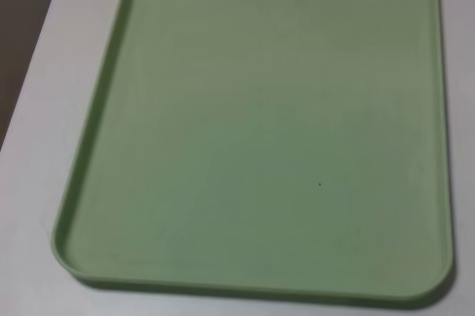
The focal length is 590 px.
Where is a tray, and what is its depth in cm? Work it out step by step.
Pixel: (262, 153)
Opposite edges: (78, 152), (447, 152)
Size in the image = 447 - 78 = 369 px
Physical size ≈ 27.0 cm
Depth = focal length × physical size / size in the image = 590 × 27.0 / 369 = 43.2 cm
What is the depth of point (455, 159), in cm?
42.3
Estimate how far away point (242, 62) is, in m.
0.484
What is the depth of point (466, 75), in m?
0.459
